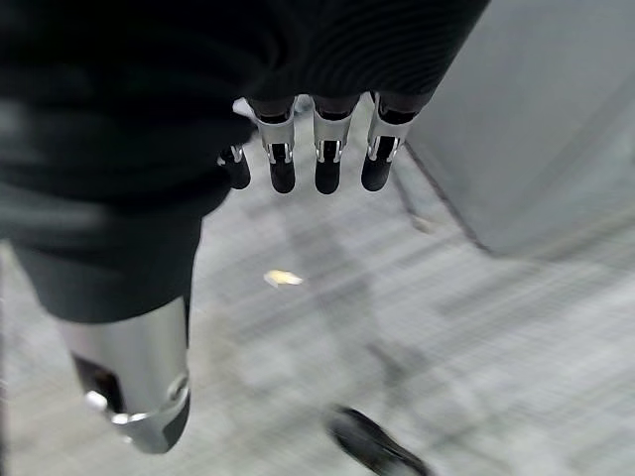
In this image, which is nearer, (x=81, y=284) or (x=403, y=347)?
(x=81, y=284)

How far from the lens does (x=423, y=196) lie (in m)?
0.76

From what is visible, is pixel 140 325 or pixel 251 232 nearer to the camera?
pixel 140 325

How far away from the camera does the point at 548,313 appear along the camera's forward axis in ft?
2.10

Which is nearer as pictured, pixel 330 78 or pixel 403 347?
pixel 330 78

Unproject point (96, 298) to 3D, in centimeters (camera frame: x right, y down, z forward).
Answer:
(-4.0, 0.9, 6.2)

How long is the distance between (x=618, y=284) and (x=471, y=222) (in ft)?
1.01

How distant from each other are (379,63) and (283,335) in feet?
2.13

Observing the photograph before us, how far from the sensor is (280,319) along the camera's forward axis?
695mm

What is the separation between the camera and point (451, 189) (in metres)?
0.72

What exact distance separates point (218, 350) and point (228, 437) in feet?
0.55

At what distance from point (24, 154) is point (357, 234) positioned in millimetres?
719

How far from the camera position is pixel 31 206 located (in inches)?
2.10

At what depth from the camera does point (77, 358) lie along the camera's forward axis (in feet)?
0.23

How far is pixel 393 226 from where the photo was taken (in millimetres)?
743

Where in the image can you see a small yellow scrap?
(283, 279)

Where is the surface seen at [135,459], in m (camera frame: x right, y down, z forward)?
(-0.327, 0.412, 0.631)

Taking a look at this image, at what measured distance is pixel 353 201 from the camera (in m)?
0.78
